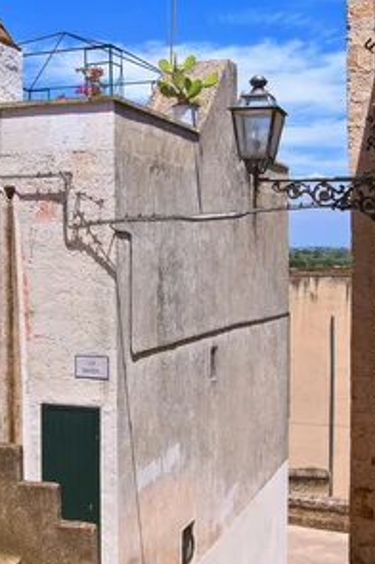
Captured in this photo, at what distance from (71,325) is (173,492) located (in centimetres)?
292

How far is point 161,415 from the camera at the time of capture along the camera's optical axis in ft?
36.1

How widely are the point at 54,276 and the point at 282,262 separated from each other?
8.04 metres

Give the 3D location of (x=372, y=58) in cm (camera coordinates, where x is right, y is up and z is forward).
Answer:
(178, 217, 866)

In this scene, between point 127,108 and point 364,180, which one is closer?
point 364,180

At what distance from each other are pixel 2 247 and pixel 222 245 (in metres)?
4.21

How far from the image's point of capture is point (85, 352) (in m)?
9.76

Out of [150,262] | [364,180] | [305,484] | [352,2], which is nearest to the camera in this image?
[364,180]

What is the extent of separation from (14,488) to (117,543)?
3.39 m

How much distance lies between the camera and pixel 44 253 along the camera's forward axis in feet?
32.6

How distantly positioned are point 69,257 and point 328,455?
16356 mm

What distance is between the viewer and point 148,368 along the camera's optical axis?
414 inches

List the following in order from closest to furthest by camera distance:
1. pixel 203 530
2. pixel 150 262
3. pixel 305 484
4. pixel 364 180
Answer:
pixel 364 180 → pixel 150 262 → pixel 203 530 → pixel 305 484

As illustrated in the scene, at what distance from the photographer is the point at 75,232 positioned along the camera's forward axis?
32.0 feet

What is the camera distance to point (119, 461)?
31.8 ft

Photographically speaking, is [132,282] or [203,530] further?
[203,530]

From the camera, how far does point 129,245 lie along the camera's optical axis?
9980 millimetres

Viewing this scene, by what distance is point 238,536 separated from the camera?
1431 cm

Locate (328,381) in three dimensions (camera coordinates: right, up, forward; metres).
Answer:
(3.83, -2.72, 24.64)

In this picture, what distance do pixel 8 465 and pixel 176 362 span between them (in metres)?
5.06

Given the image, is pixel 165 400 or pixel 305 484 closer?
pixel 165 400

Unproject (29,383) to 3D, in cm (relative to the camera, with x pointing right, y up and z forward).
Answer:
(-181, -116, 1006)

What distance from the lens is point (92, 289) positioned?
971cm
